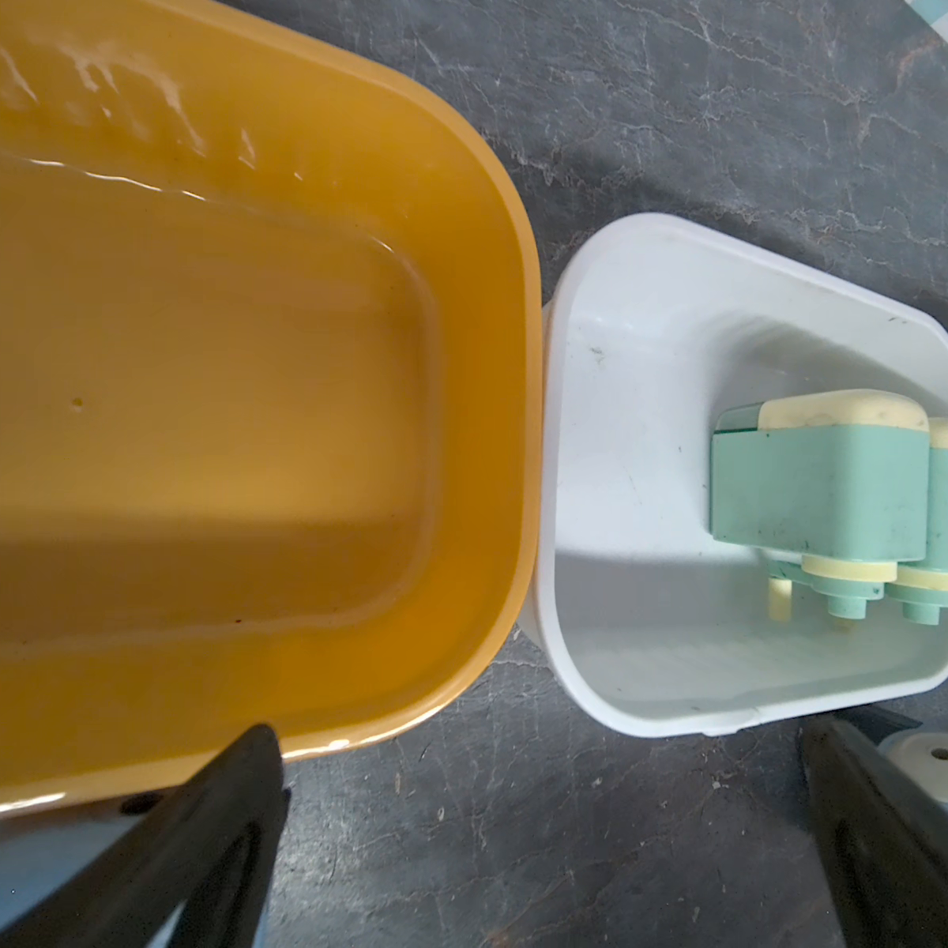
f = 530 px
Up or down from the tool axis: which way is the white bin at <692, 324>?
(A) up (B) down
(A)
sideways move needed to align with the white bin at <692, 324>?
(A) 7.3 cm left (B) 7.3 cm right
(B)
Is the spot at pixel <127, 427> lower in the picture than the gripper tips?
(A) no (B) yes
(A)
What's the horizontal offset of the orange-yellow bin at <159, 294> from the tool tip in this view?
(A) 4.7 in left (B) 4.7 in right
(A)
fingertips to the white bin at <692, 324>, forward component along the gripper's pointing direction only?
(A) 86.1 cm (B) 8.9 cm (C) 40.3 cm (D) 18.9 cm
(D)
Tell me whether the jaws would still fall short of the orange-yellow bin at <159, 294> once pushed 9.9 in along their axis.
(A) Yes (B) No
(B)
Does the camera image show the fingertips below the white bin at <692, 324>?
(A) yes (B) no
(A)
